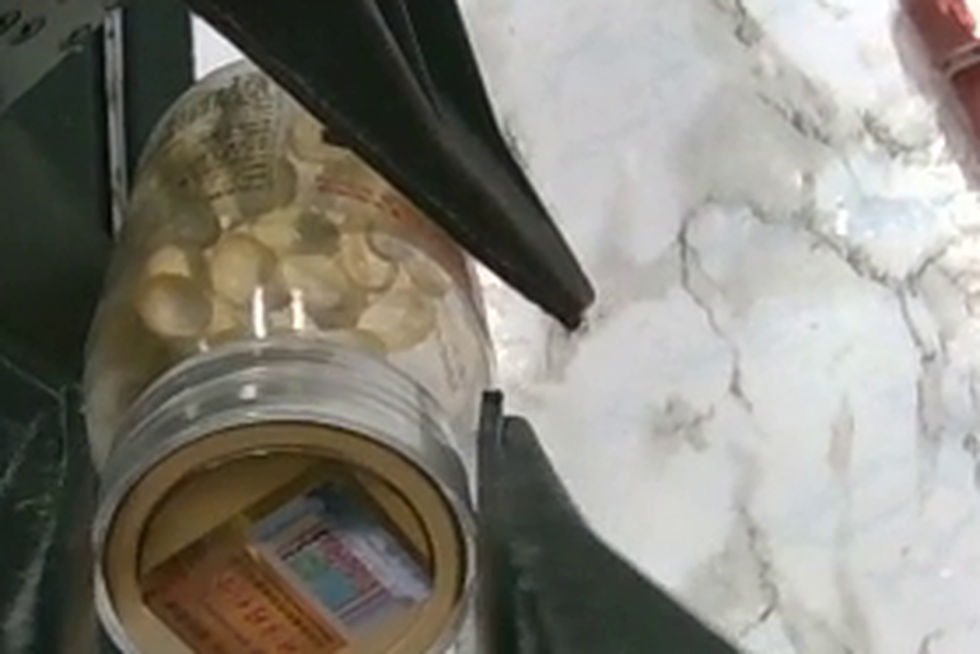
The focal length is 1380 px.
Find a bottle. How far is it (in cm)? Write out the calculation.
Pixel: (292, 333)
Endpoints: (89, 376), (476, 410)
Size in the image = √((476 - 89)² + (410 - 376)²) = 388 px
Real size ≈ 4.3 cm
Depth = focal length × real size / size in the image = 1380 × 4.3 / 388 = 15.3 cm
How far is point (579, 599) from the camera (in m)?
0.093
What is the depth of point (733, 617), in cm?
36.5
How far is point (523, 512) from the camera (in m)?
0.112
